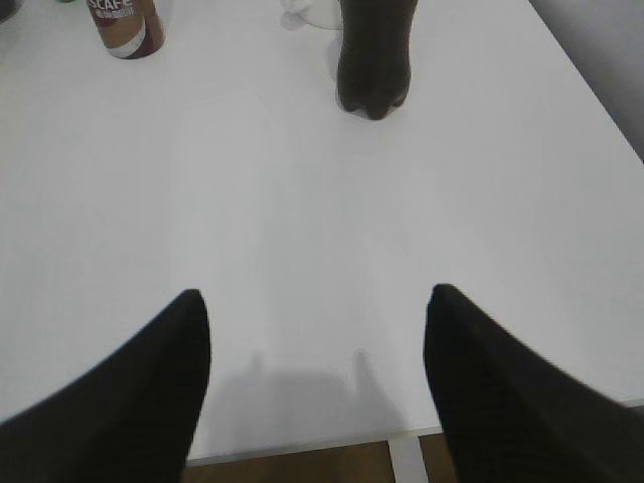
The side-to-side move that centers the gripper on the coffee bottle at (128, 24) is 15.1cm to the left.
Seen from the wrist camera, the coffee bottle at (128, 24) sits off the gripper axis vertically, at 5.2cm up.
Along the gripper's pointing direction, the coffee bottle at (128, 24) lies ahead of the fingertips by 34.7cm.
